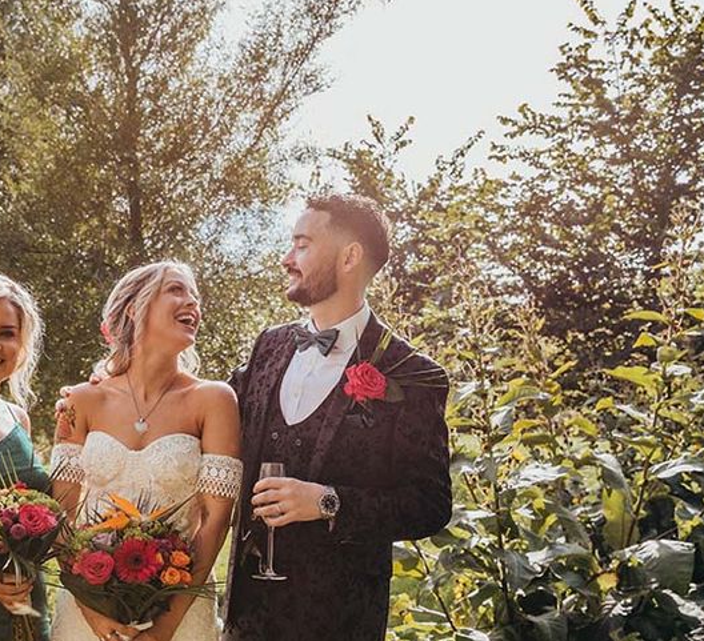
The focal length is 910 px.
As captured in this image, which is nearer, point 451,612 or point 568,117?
point 451,612

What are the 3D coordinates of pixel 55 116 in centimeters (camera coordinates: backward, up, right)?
(-934, 207, -302)

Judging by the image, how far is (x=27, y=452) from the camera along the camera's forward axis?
2.85 metres

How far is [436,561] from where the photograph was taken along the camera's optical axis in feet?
14.5

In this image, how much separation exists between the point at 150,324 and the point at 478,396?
6.89 feet

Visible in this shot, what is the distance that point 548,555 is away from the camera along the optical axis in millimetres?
4289

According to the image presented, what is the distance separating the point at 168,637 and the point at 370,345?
3.51 ft

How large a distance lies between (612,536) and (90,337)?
5935 millimetres

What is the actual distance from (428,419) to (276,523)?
60 centimetres

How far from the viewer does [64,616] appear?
2642 millimetres

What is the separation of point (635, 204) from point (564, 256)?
57.7 inches

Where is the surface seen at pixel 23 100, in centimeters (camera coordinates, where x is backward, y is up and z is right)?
(-938, 224, -336)

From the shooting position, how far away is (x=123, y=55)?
9366 mm

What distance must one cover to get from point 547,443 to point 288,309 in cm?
551

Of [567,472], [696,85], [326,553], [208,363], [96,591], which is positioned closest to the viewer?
[96,591]

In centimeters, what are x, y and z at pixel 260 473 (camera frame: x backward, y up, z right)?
(-254, -43, -26)

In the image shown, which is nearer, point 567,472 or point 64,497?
point 64,497

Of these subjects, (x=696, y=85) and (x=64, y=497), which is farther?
(x=696, y=85)

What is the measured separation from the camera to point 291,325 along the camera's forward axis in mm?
2972

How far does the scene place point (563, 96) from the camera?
13.8 m

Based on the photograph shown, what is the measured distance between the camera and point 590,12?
13.6 meters

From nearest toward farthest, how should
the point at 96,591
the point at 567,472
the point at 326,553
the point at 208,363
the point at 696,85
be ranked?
the point at 96,591 → the point at 326,553 → the point at 567,472 → the point at 208,363 → the point at 696,85

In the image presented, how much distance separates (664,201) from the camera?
1235 centimetres
